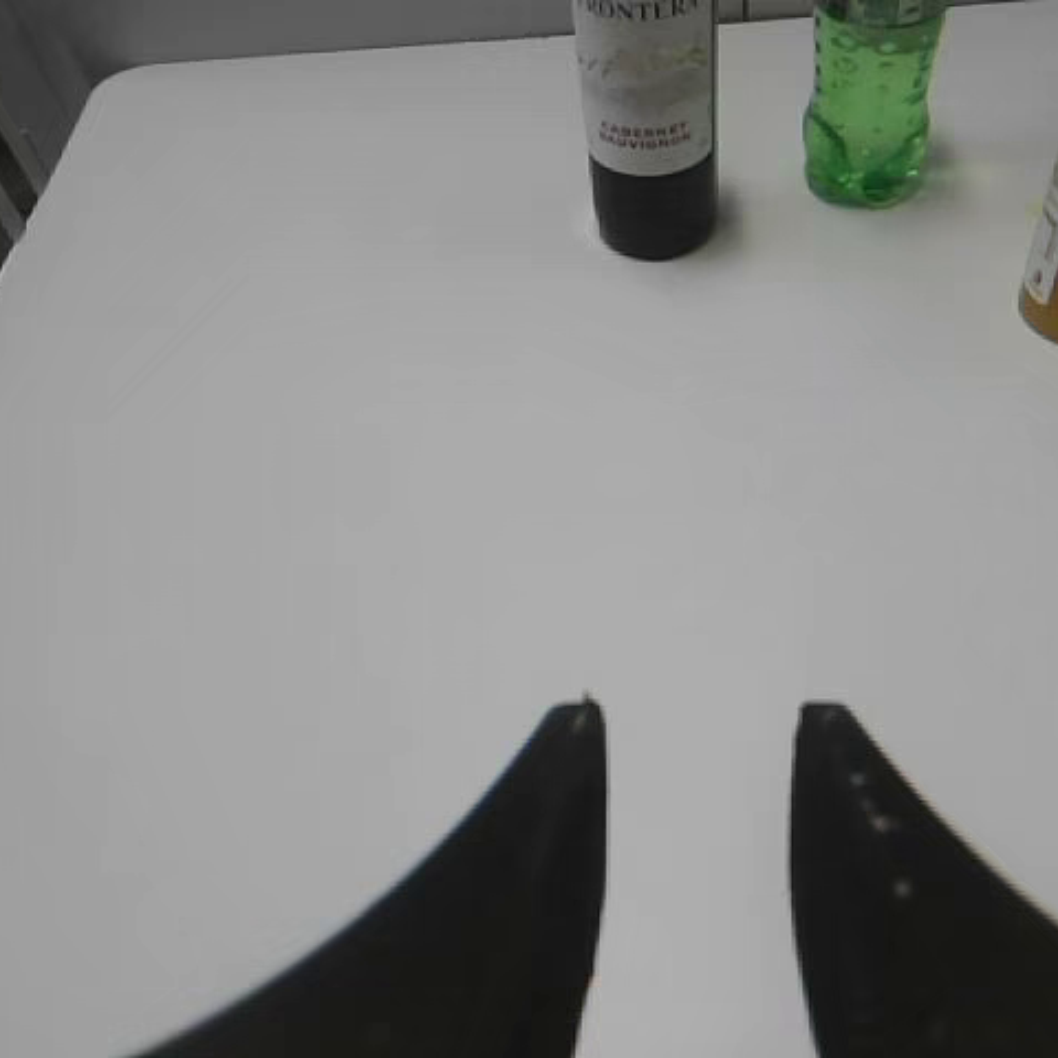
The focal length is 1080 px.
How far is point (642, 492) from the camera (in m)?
0.45
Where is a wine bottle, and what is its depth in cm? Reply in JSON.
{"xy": [646, 133], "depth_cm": 49.3}
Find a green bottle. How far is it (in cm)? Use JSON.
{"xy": [871, 100], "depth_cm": 51.7}
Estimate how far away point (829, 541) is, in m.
0.42
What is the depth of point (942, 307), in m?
0.51
